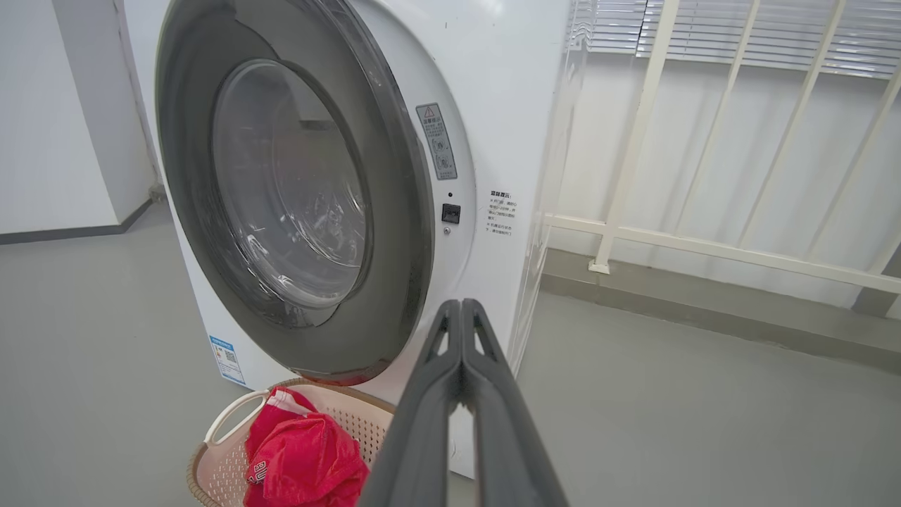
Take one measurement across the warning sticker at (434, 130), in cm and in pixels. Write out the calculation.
Actual span: about 8.4 cm
Endpoints: (426, 104), (449, 179)
Span in the image = sqrt((449 - 426)^2 + (179 - 104)^2) = 78 px
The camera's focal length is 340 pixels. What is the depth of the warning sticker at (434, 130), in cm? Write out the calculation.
Distance from the camera = focal length * actual span / span in the image = 340 * 8.4 / 78 = 36.6 cm
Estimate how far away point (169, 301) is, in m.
1.011
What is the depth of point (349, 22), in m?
0.278
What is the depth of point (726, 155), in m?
1.016
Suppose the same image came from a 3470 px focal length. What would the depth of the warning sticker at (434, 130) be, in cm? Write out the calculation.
Distance from the camera = focal length * actual span / span in the image = 3470 * 8.4 / 78 = 373.7 cm
